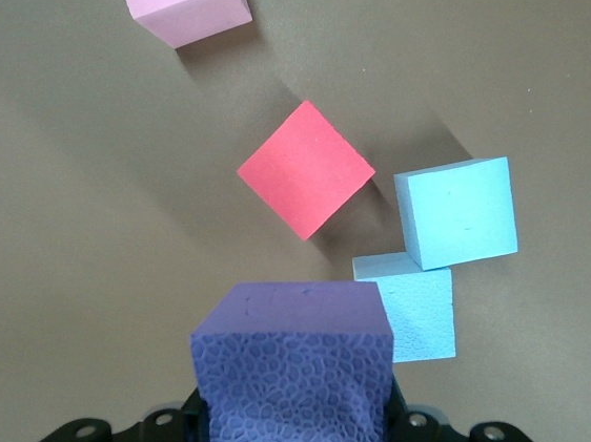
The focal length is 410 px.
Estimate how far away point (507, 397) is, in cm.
33.5
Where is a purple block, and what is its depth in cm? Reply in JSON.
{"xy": [292, 356], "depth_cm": 12.4}
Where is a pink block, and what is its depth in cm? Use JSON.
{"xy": [306, 170], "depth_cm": 24.7}
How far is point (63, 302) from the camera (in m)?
0.327
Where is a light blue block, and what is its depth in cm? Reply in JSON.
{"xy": [455, 206], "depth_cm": 24.9}
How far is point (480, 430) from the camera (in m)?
0.108
